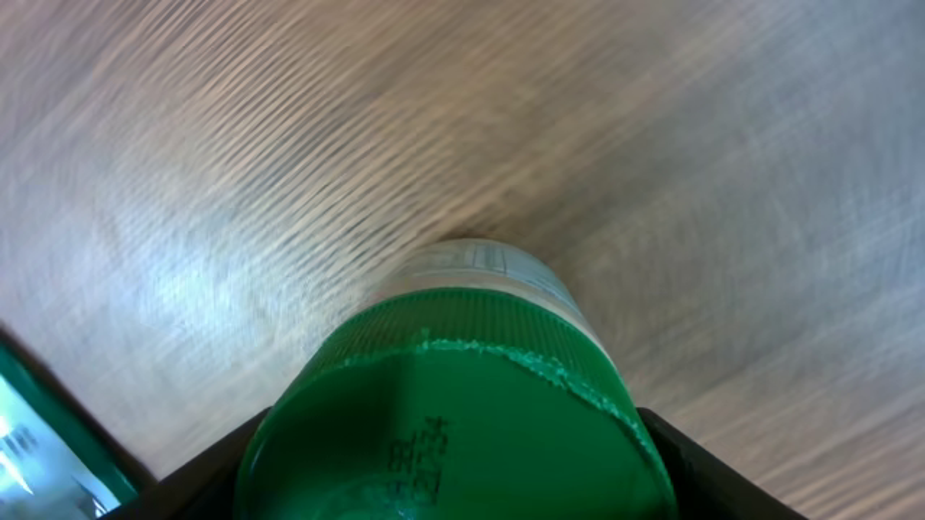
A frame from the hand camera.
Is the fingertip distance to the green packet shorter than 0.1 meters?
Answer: no
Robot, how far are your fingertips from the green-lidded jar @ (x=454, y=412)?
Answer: The gap is 0.033 meters.
